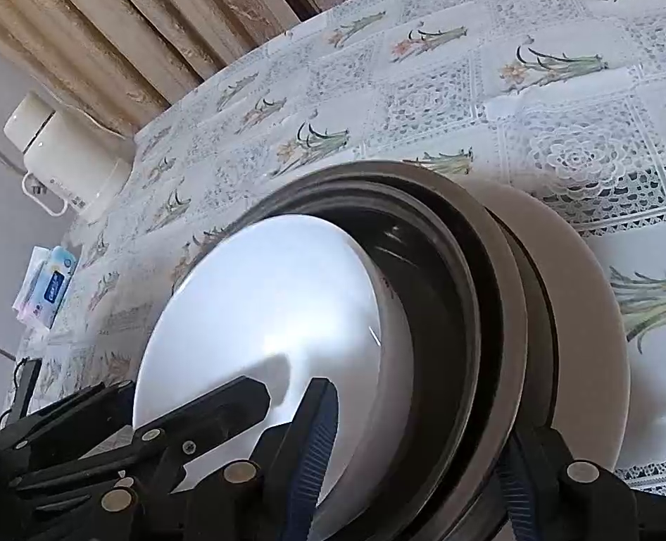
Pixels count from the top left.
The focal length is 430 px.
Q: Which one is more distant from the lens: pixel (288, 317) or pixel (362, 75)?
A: Of the two, pixel (288, 317) and pixel (362, 75), the farther is pixel (362, 75).
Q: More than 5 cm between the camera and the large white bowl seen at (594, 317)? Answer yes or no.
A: yes
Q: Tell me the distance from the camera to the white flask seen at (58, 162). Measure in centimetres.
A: The white flask seen at (58, 162) has a depth from the camera of 58.7 cm.
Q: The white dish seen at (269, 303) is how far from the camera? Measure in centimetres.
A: The white dish seen at (269, 303) lies at roughly 16.8 cm from the camera.
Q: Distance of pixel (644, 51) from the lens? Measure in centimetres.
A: Measured from the camera, pixel (644, 51) is 20.8 cm away.
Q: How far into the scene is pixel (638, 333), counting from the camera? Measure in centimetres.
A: The estimated depth of pixel (638, 333) from the camera is 13.9 cm.
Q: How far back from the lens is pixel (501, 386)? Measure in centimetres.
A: The range from the camera to pixel (501, 386) is 8.8 cm.
